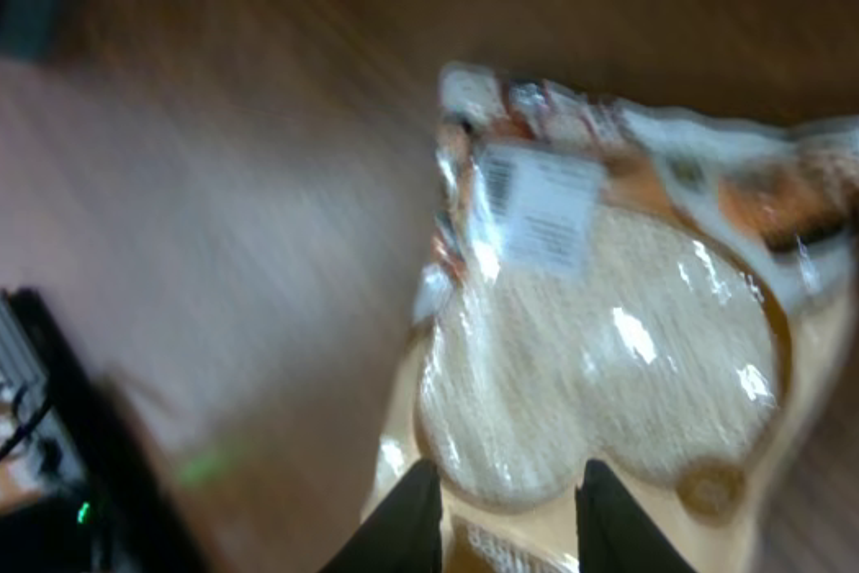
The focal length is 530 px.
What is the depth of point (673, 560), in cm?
6.1
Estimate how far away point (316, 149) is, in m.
0.260
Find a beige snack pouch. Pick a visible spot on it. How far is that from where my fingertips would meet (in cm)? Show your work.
Where the fingertips would meet: at (503, 488), depth ≈ 9.5 cm
Beige snack pouch: at (637, 303), depth ≈ 19.3 cm
Forward = object depth - fingertip depth = 19.3 - 9.5 = 9.8 cm
Right of the fingertips ≈ 4.8 cm
Down from the fingertips ≈ -3.1 cm
Total distance = √(forward² + right² + down²) = √(9.8² + 4.8² + (-3.1)²) = 11.3 cm
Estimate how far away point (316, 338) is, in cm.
27.5
